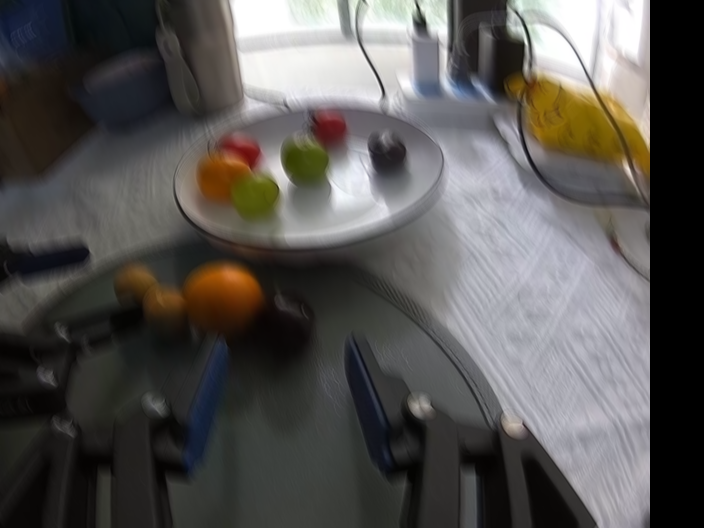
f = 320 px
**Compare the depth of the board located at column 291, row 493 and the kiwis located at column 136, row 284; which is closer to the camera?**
The board

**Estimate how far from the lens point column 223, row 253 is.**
188 millimetres

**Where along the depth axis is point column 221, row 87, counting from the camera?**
309 millimetres

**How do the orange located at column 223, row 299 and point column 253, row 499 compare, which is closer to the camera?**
Point column 253, row 499

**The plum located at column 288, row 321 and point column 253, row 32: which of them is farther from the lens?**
Point column 253, row 32

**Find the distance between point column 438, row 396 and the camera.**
122 millimetres

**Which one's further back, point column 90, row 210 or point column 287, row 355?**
Point column 90, row 210

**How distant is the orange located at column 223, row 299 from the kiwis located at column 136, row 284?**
58 millimetres

